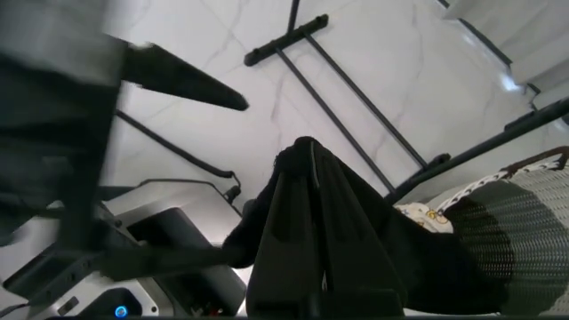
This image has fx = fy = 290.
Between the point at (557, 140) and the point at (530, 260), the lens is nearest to the point at (530, 260).
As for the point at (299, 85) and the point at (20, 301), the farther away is the point at (299, 85).
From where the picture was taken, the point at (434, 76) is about 47.1 inches away.
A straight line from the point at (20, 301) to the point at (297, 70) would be 38.8 inches long.
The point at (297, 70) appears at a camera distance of 43.5 inches.
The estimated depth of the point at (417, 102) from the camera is 45.2 inches.
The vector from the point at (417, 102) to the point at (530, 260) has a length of 25.2 inches.
